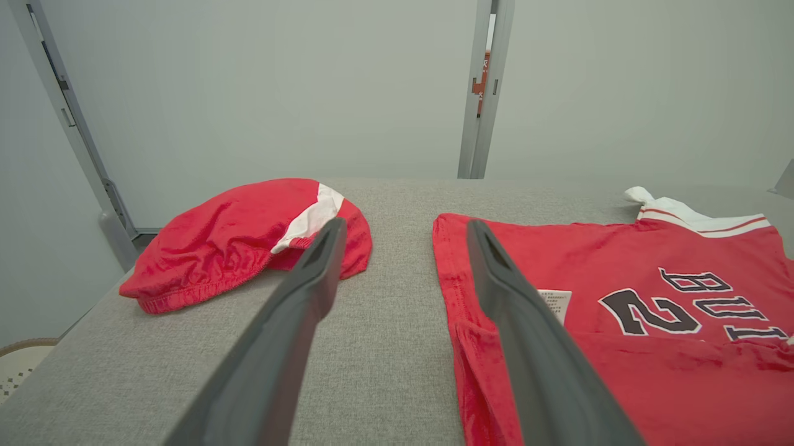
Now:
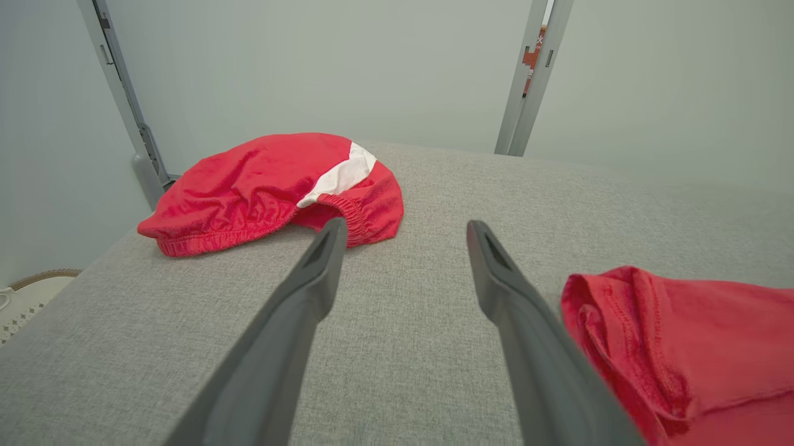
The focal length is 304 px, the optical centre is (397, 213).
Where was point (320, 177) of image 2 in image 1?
[291, 222]
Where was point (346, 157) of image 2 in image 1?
[314, 200]
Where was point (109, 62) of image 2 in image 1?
[71, 124]
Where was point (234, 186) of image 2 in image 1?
[209, 239]
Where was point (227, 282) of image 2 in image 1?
[210, 332]
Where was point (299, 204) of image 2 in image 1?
[272, 250]
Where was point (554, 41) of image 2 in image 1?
[498, 70]
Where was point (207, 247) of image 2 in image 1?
[187, 301]
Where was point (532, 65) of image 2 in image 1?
[481, 94]
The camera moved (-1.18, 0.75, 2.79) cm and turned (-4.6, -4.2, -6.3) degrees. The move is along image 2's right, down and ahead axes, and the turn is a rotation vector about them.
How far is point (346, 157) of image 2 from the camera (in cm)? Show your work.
Match in image 1: (314, 200)
Lens distortion: small
Corrected for the turn = (314, 200) rotated by (4.6, 4.2, 6.3) degrees = (340, 168)
Shift in y = 168 - 157 = 11 px
Pixels from centre = 168 - 213 = -45 px
Depth = (focal length * move down - pixels from centre * move ahead) / shift = (304 * 0.75 - (-45) * 2.79) / 11 = (228 - (-125.55)) / 11 = 353.55 / 11 = 32.1 cm
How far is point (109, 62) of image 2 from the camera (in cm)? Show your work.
Match in image 1: (71, 124)
Lens distortion: too large to triangulate
Depth by eye ≈ 55.9 cm
